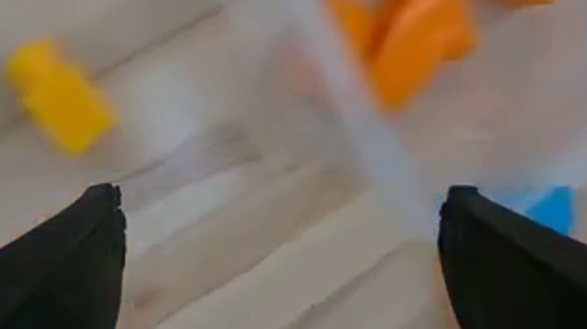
Q: Would a 0.6 in slot accommodate the small yellow block at (60, 98) widthwise?
[1] No [2] Yes
A: [1] No
Q: From this vantage point, how far off is the small yellow block at (60, 98)?
[1] 6 in [2] 12 in [3] 3 in [4] 25 in
A: [2] 12 in
